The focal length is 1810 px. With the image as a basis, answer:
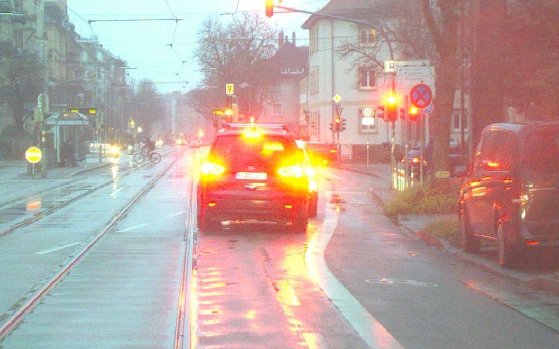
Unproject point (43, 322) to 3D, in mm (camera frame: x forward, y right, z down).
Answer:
(15204, -1986, 1238)

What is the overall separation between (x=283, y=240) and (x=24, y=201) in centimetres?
4531

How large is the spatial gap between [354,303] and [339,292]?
52.4 inches

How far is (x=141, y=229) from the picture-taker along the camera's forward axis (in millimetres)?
30568

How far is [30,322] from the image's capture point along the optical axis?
605 inches

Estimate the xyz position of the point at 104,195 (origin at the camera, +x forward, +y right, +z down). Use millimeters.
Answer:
(72318, -7007, 840)

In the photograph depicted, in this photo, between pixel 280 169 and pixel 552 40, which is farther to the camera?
pixel 552 40

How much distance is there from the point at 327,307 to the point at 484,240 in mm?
10101

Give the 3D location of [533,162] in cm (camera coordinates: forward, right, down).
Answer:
(2254, 313, -15)

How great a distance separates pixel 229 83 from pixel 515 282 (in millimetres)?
52240

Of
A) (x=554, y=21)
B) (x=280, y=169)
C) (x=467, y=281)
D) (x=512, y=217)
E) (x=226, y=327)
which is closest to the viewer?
(x=226, y=327)

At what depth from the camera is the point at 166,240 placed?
27435 millimetres

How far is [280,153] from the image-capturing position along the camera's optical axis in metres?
30.1

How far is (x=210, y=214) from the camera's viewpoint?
30120mm

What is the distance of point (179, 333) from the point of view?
14332 millimetres

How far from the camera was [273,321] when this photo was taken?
1556 cm

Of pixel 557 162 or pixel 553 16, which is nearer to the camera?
pixel 557 162

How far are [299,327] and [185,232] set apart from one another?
49.9ft

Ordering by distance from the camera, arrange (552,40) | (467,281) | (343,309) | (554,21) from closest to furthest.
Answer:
(343,309)
(467,281)
(554,21)
(552,40)

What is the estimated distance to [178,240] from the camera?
27511mm

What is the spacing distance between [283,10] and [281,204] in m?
30.6

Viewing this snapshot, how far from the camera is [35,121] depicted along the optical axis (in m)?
71.9

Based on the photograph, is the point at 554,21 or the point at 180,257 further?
the point at 554,21
